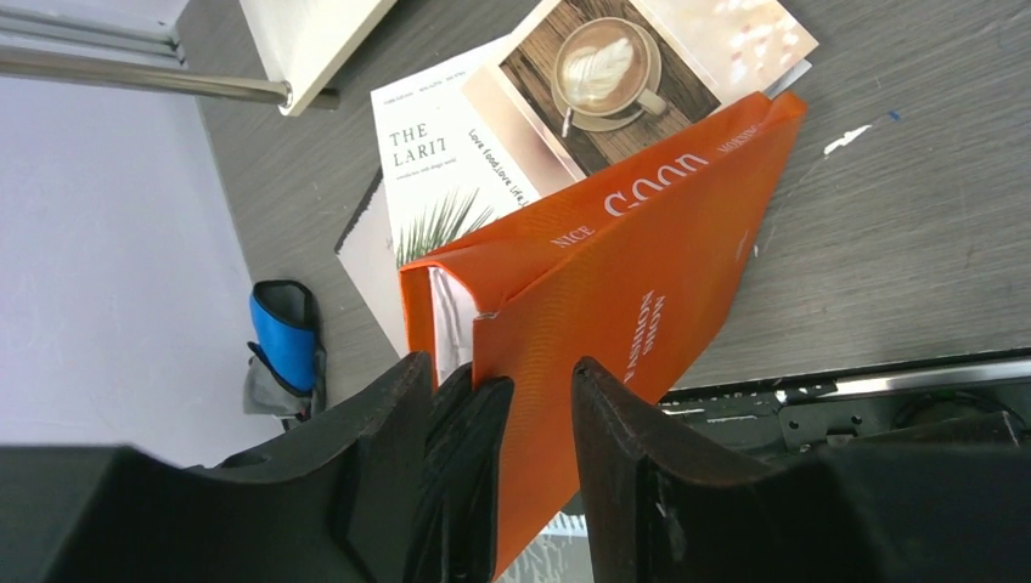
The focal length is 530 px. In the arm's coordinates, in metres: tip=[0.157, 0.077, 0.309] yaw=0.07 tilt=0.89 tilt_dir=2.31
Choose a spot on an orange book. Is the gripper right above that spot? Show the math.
Orange book: pixel (596, 276)
Where the gripper would land: (600, 317)
Offset right in the picture ≈ 0.000 m
Offset up in the picture ≈ 0.016 m
Picture right, in the arm's axes = (cos(yaw), sin(yaw)) = (cos(0.07), sin(0.07)) = (0.998, 0.070)
Picture up, in the arm's axes = (-sin(yaw), cos(yaw)) = (-0.070, 0.998)
Move = offset right × picture right + offset up × picture up = 0.000 × (0.998, 0.070) + 0.016 × (-0.070, 0.998) = (-0.001, 0.016) m
Goal = tip + move = (0.157, 0.077) + (-0.001, 0.016) = (0.156, 0.093) m
Length of the move = √((-0.001)² + 0.016²) = 0.016 m
Lined up (within 0.02 m)? 0.016 < 0.02, so yes
